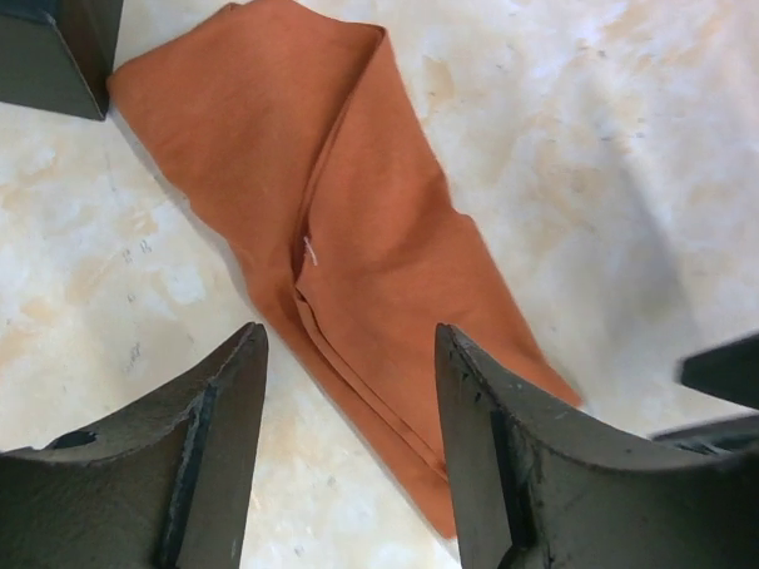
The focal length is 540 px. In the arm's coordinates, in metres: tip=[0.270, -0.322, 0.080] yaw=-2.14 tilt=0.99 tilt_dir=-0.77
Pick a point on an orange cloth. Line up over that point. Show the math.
Orange cloth: at (264, 105)
Where the gripper would land: (304, 332)
Error right in the image: about -0.017 m
Error up in the image: about 0.084 m
Image right, in the arm's axes = (cos(yaw), sin(yaw)) = (cos(-2.14), sin(-2.14)) = (-0.539, -0.842)
Image up, in the arm's axes = (-sin(yaw), cos(yaw)) = (0.842, -0.539)
Move = error right * image right + error up * image up = -0.017 * (-0.539, -0.842) + 0.084 * (0.842, -0.539) = (0.080, -0.031) m
New position = tip + move = (0.270, -0.322) + (0.080, -0.031) = (0.350, -0.353) m
Length of the move = sqrt(0.080^2 + (-0.031)^2) = 0.086 m
Lined up to begin with (within 0.02 m)? 0.086 >= 0.02, so no
